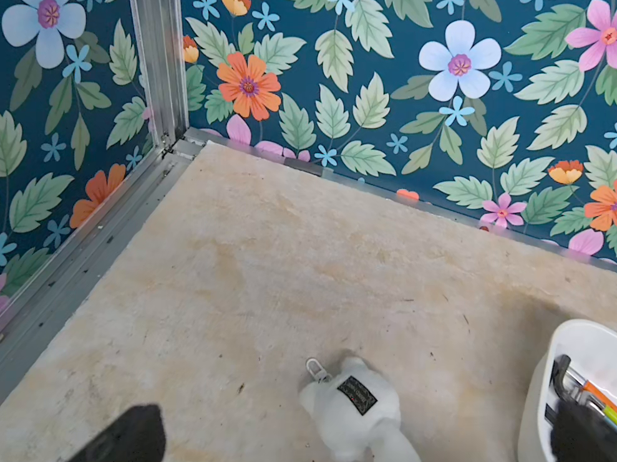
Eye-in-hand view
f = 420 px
- forward gap from the gripper tips along the gripper's pointing direction to the small white plush toy at (357, 422): 14.8 centimeters
- the white storage box at (539, 433) forward distance from tips along the gripper's pointing direction: 14.9 centimeters
- the white storage box at (539, 433) lateral offset from the jaws: 13.6 centimeters right
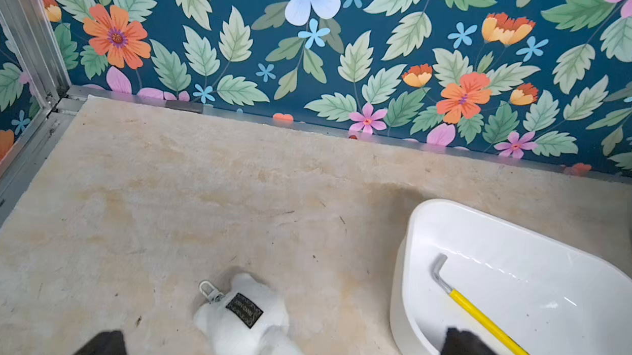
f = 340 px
- forward gap from the gripper tips along the gripper's pointing direction to the white plush toy at (251, 333): 12.7 centimeters
- the white plush toy at (251, 333) lateral offset from the jaws: 3.3 centimeters left
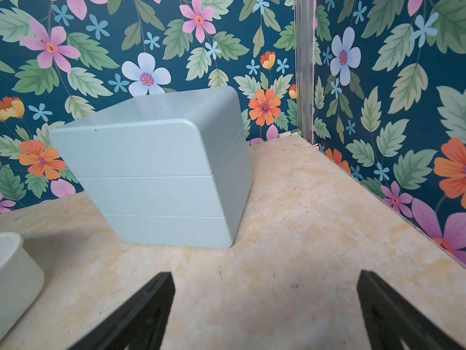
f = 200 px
- forward gap from the gripper tips along the gripper's pointing direction to the pale blue cube-shaped box at (159, 176): 12.2 centimeters
- the pale blue cube-shaped box at (159, 176) lateral offset from the jaws: 10.6 centimeters left
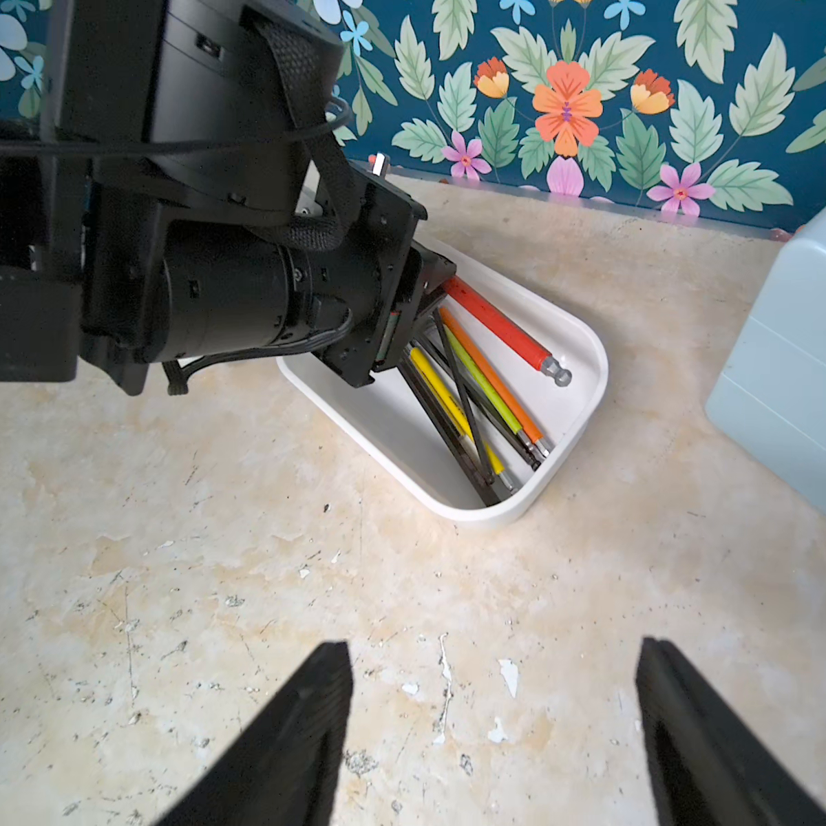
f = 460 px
- forward gap from the gripper tips along the gripper's pointing direction to the shallow white storage box at (585, 343): 25.3 centimeters
- the shallow white storage box at (585, 343) lateral offset from the jaws: 7.8 centimeters right
